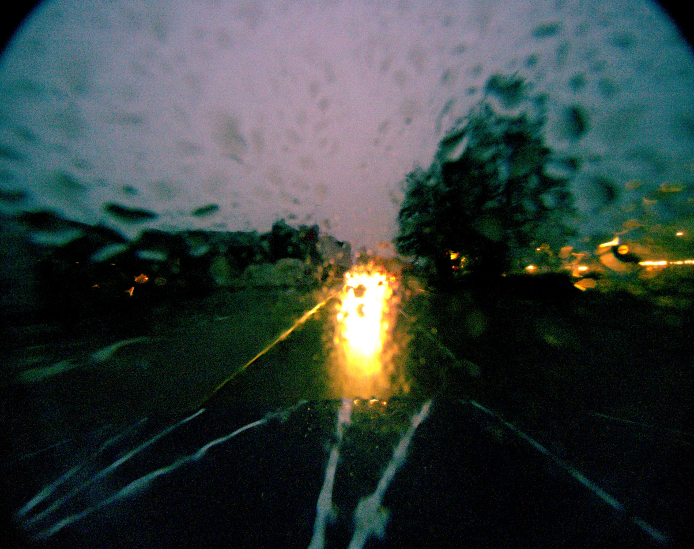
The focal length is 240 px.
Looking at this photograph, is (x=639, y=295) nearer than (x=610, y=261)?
Yes

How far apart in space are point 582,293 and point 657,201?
11.5m

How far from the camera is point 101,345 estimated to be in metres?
5.70

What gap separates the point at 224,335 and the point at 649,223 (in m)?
27.4

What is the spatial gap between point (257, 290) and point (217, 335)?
65.4 feet

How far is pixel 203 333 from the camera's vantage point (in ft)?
22.6

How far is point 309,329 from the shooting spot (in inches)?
307

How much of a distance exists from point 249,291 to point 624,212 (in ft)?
107

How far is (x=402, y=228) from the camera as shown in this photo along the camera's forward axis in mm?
30989

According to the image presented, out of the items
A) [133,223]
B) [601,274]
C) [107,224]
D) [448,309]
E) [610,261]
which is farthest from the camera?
[610,261]

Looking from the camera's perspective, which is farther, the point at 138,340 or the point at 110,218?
the point at 110,218

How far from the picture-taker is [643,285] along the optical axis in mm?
14664

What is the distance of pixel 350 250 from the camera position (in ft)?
238

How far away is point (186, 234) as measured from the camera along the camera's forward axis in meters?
37.8

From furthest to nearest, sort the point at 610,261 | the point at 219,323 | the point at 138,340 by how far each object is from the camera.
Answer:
the point at 610,261 → the point at 219,323 → the point at 138,340

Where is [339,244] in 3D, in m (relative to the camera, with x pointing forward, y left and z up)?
(55.20, 1.95, 7.34)

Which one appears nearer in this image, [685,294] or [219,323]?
[219,323]

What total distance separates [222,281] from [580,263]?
7240 cm

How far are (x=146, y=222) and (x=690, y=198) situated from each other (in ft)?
184

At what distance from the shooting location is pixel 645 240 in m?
19.8

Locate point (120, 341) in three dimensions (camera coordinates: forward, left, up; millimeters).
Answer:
(6059, 5674, -1597)

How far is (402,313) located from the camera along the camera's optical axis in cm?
1004

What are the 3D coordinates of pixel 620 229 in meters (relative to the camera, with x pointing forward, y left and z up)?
(20.57, -23.00, 4.06)
